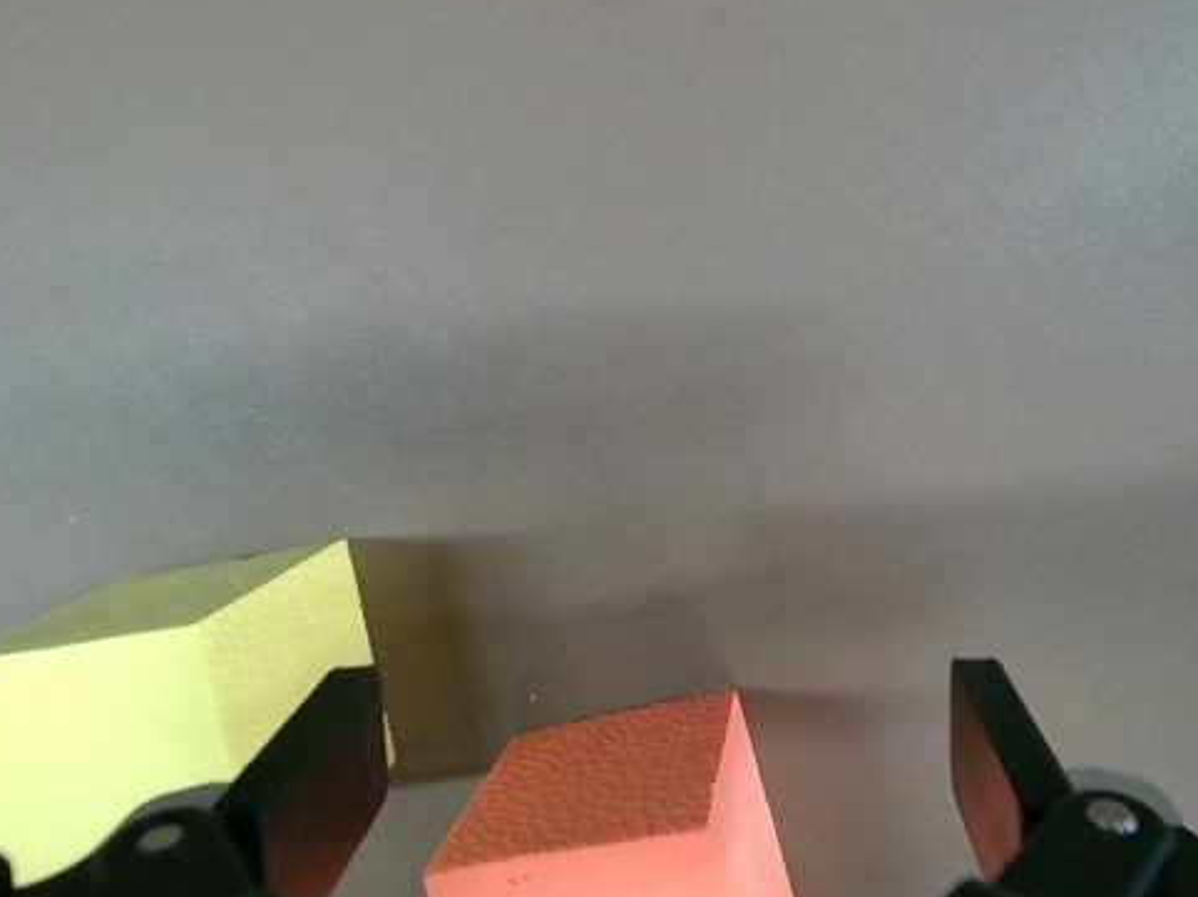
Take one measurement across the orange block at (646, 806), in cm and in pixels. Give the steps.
Real size ~ 6.8 cm
Opposite edges: (470, 806), (766, 806)
Size in pixels = 766 - 470 = 296 px
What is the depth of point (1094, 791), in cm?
11.1
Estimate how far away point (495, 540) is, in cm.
24.4
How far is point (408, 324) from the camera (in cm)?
24.4
